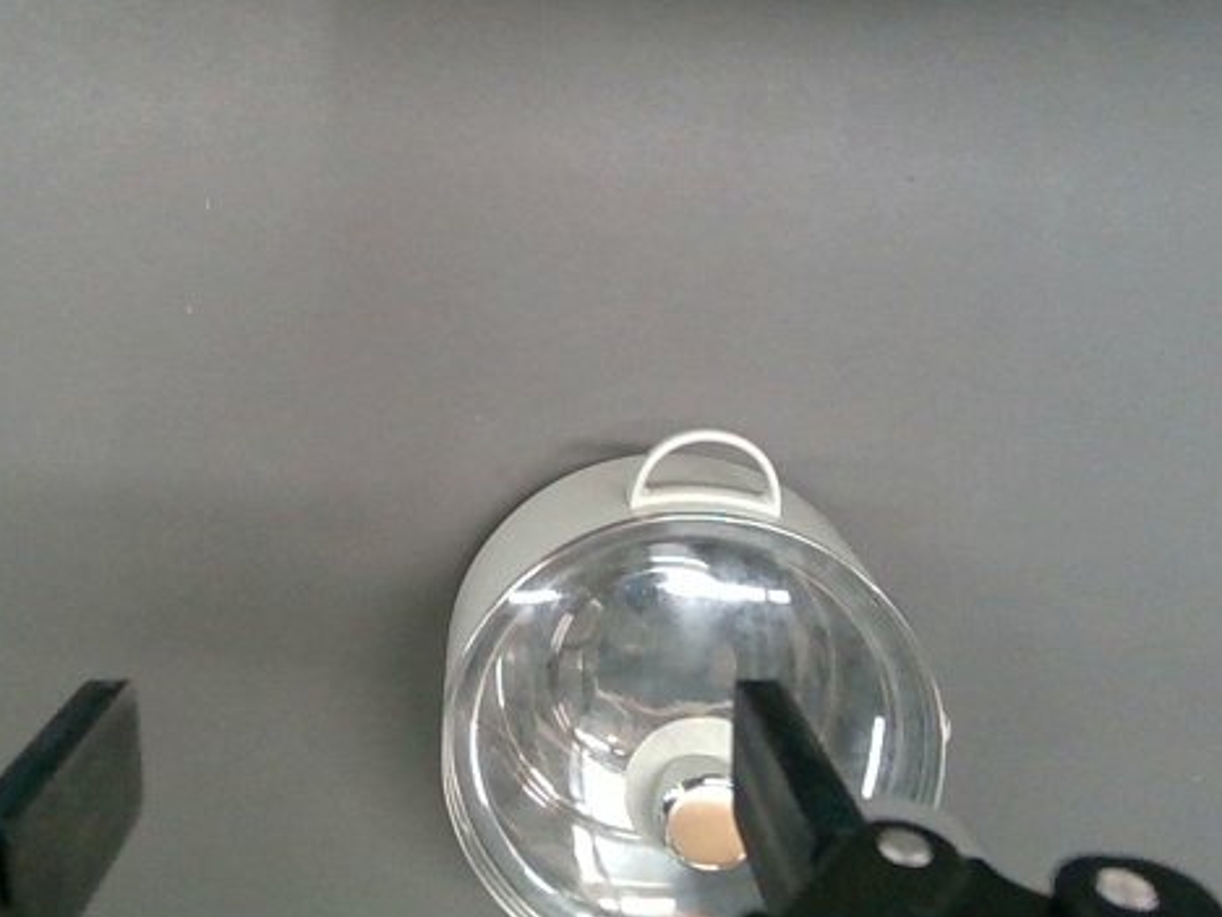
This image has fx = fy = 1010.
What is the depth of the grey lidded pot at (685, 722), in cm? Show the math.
Physical size: about 23.2 cm
Opposite edges: (458, 836), (863, 564)
Size in the image = sqrt((863 - 458)^2 + (836 - 564)^2) = 488 px
Depth = focal length * physical size / size in the image = 1010 * 23.2 / 488 = 48.0 cm
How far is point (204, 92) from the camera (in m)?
0.580
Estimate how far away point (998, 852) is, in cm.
62.4
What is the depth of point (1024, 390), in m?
0.589
